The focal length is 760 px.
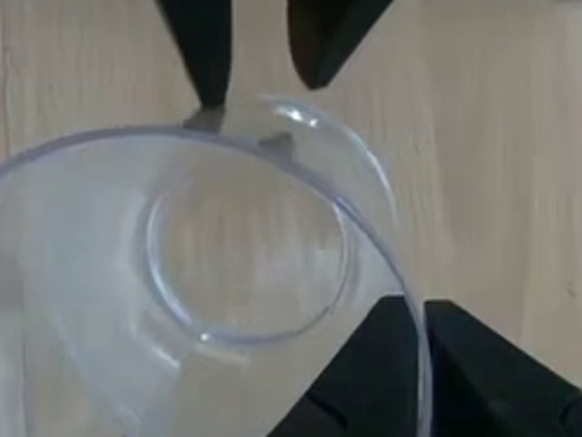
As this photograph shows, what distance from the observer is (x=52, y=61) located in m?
0.204

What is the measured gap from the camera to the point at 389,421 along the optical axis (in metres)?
0.069

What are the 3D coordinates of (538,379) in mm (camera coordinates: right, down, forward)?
(26, 17, 79)

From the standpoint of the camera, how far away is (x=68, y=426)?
0.169 meters

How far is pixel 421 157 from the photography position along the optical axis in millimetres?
217

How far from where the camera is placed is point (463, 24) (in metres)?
0.224

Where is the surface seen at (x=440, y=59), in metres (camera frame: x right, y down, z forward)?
(0.045, -0.047, 0.222)

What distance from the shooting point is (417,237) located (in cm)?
21.4

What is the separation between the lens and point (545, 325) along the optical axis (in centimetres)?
21.7

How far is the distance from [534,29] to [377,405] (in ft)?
0.610

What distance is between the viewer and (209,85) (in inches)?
5.56

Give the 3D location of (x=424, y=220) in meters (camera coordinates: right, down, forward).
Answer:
(0.038, 0.001, 0.215)

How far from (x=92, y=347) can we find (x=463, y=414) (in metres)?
0.103

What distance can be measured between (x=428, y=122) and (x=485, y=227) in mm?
35

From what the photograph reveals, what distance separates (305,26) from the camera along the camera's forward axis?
0.492 ft

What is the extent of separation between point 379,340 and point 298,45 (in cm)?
8.3
